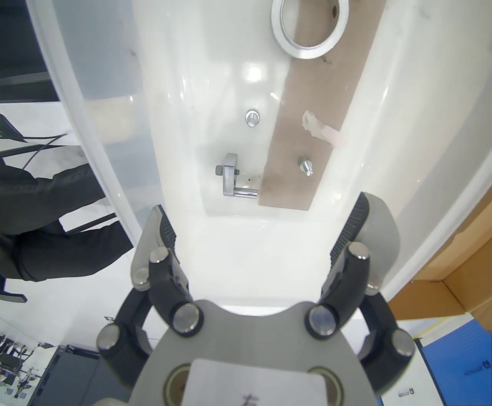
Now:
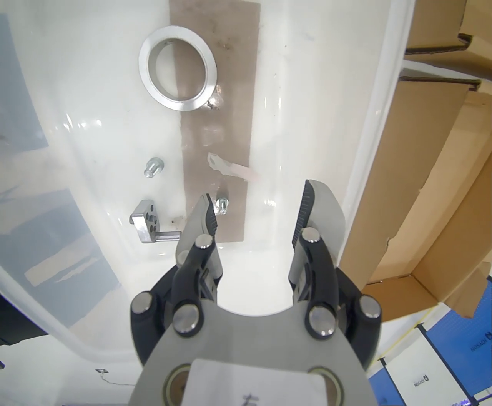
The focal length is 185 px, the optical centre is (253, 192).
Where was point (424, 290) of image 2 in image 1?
[453, 298]
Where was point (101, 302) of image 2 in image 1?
hidden
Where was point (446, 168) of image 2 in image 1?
out of view
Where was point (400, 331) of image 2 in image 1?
hidden
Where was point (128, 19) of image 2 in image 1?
out of view
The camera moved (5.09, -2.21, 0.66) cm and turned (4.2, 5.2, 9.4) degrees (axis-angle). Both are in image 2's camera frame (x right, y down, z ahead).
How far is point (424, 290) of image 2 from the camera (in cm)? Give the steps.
In image 1: (453, 298)
Lens distortion: too large to triangulate
Depth by eye ≈ 31.9 cm
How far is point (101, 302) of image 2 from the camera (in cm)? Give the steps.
In image 1: hidden, so can't triangulate
Depth by eye ≈ 23.6 cm
